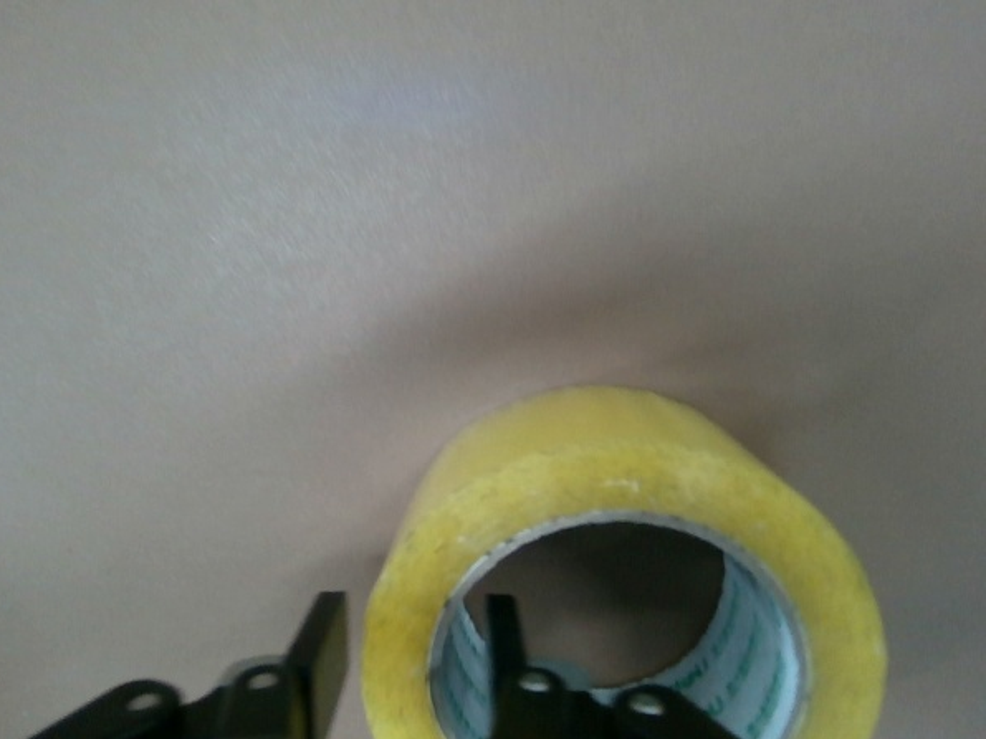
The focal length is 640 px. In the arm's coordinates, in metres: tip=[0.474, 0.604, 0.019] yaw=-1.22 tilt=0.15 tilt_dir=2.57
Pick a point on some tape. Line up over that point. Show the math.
Tape: pixel (622, 579)
Going straight down, the gripper lands at: (418, 632)
Gap right in the image ≈ 0.055 m
Gap up in the image ≈ 0.002 m
Image right, in the arm's axes = (cos(yaw), sin(yaw)) = (cos(-1.22), sin(-1.22)) = (0.344, -0.939)
Image up, in the arm's axes = (-sin(yaw), cos(yaw)) = (0.939, 0.344)
Move = gap right × image right + gap up × image up = 0.055 × (0.344, -0.939) + 0.002 × (0.939, 0.344) = (0.021, -0.051) m
New position = tip + move = (0.474, 0.604) + (0.021, -0.051) = (0.495, 0.553) m
Distance to move = √(0.021² + (-0.051)²) = 0.055 m
Lined up already (within 0.02 m)? 0.055 ≥ 0.02, so no
